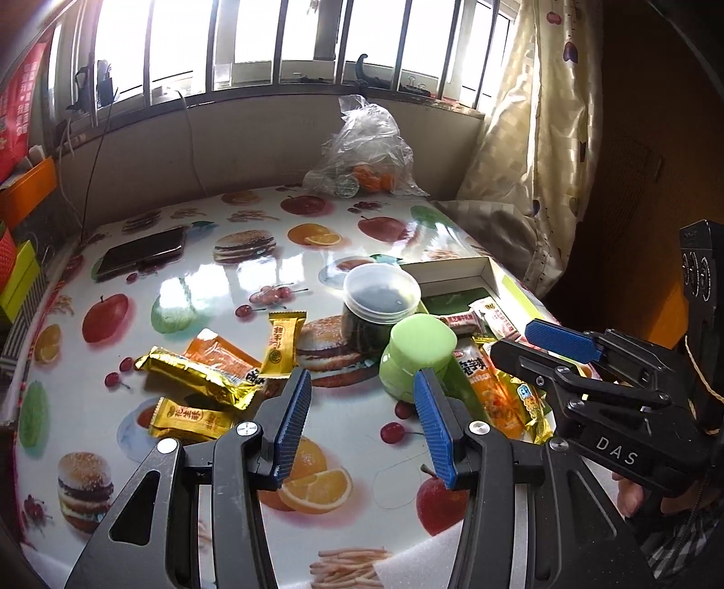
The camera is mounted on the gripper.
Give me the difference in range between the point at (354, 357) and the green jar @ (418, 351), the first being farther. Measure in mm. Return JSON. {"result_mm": 66}
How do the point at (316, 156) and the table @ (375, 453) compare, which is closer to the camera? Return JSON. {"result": "table @ (375, 453)"}
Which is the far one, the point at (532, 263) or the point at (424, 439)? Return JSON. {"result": "point at (532, 263)"}
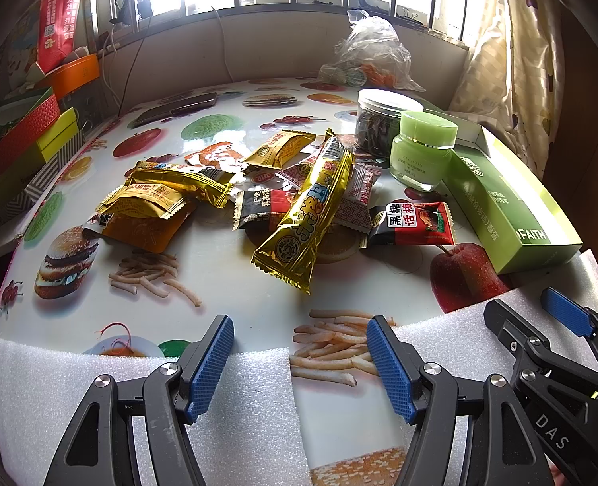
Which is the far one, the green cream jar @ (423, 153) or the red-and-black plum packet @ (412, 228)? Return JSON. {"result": "green cream jar"}
